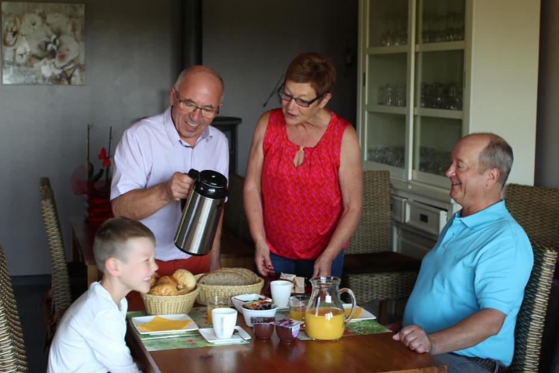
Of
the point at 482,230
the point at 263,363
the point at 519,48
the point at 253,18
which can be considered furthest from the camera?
the point at 253,18

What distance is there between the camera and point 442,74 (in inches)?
161

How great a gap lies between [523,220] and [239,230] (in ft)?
4.51

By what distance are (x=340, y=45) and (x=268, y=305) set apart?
4.02 m

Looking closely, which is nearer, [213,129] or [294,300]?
[294,300]

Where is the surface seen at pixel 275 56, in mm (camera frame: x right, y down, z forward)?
(-32, -939, 5784)

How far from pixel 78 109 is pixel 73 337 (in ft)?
12.1

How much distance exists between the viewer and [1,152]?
17.7 ft

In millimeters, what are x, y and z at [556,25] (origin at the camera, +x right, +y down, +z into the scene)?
(1316, -765, 3806)

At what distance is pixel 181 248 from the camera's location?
7.78ft

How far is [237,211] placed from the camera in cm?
409

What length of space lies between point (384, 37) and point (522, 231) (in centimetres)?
260

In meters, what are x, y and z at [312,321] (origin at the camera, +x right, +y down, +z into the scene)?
(0.08, 0.34, 2.00)

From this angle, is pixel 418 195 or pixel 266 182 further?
pixel 418 195

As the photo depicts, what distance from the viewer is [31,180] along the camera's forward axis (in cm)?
545

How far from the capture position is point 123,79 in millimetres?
5525

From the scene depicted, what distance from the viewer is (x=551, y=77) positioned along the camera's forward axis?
385 centimetres

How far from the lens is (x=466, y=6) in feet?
12.4

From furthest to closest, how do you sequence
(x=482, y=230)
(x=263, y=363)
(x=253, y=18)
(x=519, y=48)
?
(x=253, y=18)
(x=519, y=48)
(x=482, y=230)
(x=263, y=363)

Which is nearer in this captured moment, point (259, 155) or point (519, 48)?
point (259, 155)

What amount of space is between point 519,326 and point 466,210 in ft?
1.23

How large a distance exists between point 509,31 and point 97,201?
2.17 metres

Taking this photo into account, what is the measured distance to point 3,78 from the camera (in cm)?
532
